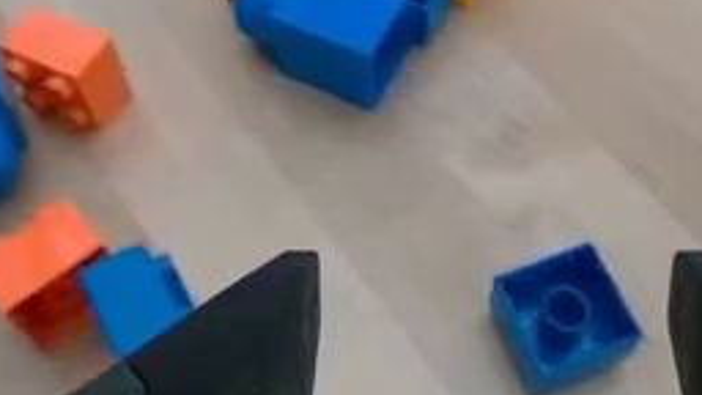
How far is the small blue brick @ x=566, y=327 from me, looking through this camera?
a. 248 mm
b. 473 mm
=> a. 248 mm
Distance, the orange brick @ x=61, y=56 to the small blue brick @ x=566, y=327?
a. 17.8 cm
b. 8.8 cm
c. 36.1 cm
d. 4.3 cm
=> a. 17.8 cm
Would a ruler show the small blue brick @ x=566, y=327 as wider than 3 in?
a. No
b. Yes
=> a. No
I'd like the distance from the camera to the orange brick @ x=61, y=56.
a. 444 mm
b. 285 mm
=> b. 285 mm
